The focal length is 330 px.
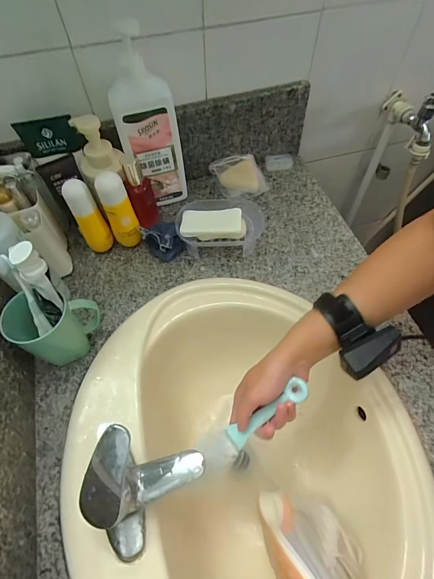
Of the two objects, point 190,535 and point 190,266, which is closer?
point 190,535

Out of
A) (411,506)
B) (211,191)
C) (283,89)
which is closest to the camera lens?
(411,506)

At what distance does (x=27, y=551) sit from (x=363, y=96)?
108.3cm

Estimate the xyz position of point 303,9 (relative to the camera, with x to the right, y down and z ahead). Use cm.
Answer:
(13.3, -43.1, 50.3)

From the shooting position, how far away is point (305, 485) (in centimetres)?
50.2

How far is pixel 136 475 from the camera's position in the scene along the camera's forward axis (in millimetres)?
377

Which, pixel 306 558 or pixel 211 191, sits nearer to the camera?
pixel 306 558

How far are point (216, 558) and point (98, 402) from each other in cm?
26.0

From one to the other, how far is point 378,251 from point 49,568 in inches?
21.00

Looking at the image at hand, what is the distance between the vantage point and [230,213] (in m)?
0.571

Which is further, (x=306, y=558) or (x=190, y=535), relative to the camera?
(x=190, y=535)

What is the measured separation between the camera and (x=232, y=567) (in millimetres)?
430

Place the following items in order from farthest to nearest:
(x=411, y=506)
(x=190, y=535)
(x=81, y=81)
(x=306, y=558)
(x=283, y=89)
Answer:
(x=283, y=89) > (x=81, y=81) > (x=190, y=535) > (x=411, y=506) > (x=306, y=558)

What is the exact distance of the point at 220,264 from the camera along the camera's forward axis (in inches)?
23.24

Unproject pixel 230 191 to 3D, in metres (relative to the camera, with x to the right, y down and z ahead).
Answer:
(0.027, -0.199, 0.661)

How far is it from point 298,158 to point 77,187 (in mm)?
466

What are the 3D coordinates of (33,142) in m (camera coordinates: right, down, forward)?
(-0.292, -0.234, 0.519)

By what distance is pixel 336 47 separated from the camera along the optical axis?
64.3 cm

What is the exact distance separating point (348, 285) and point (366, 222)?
764 mm

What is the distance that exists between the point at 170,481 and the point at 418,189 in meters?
1.002

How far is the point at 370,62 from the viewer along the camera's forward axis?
2.332 ft

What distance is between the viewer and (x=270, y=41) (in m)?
0.588

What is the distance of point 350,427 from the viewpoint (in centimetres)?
48.4
